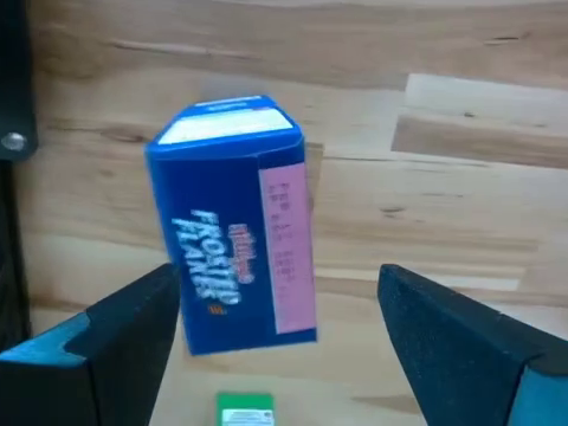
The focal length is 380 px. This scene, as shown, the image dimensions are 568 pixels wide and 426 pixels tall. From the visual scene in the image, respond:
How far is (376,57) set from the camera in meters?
0.21

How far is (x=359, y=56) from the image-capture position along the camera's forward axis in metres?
0.21

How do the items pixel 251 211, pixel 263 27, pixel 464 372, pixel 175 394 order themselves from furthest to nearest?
pixel 175 394
pixel 263 27
pixel 251 211
pixel 464 372

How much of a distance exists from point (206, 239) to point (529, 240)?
0.24m

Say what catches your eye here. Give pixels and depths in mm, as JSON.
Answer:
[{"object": "blue cereal box", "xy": [230, 225], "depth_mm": 99}]

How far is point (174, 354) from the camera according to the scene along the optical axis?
0.874ft

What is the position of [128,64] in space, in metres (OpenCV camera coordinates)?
(-0.082, -0.078, 0.196)

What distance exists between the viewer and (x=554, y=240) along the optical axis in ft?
0.87

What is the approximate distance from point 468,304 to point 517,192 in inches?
7.82

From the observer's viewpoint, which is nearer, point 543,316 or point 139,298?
point 139,298

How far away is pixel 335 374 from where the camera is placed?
289 mm

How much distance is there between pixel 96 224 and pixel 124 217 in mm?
18

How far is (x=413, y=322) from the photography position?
90mm

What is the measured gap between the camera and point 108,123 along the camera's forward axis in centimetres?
20.5

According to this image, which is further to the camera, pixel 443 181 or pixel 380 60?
pixel 443 181

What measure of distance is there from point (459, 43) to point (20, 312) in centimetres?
30.8

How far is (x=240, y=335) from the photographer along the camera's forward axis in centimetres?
12.0

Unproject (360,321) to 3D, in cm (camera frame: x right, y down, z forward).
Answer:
(5.3, 7.6, 27.3)
